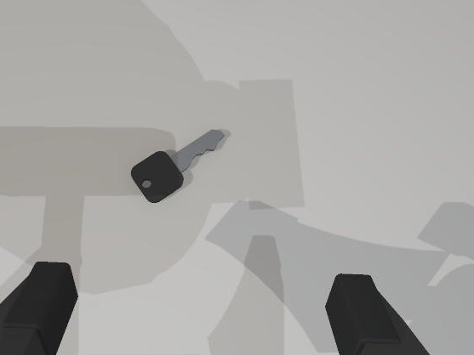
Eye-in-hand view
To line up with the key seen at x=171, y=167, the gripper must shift left.
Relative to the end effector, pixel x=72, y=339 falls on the left.
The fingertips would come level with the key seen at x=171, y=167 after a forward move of 6.4 centimeters.
